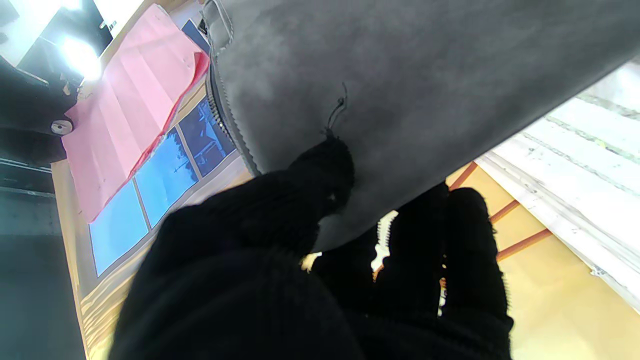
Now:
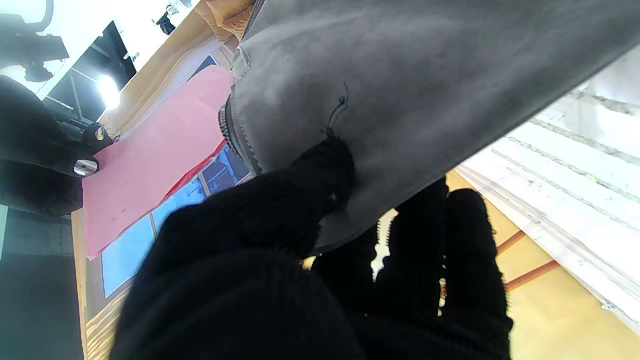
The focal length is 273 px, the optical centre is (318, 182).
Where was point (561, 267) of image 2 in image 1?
[553, 235]
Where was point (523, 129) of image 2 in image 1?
hidden
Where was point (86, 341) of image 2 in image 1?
[82, 318]
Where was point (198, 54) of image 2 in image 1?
[177, 18]
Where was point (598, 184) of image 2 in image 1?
[606, 150]
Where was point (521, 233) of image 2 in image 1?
[515, 202]
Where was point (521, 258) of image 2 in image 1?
[513, 227]
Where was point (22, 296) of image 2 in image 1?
[15, 276]
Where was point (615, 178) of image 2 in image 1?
[626, 142]
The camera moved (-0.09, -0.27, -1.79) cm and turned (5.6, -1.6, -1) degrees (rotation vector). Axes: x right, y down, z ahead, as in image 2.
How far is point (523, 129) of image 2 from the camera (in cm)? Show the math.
Same point in image 1: hidden, so can't triangulate
Estimated depth ≈ 24.9 cm
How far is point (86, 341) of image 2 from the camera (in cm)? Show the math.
Same point in image 1: (82, 318)
Lens distortion: small
Without the rotation = (82, 318) rotated by (-5.6, 1.6, 1) degrees = (80, 345)
Shift in x = 80 - 86 = -6 px, too small to triangulate
Estimated depth ≈ 71.3 cm
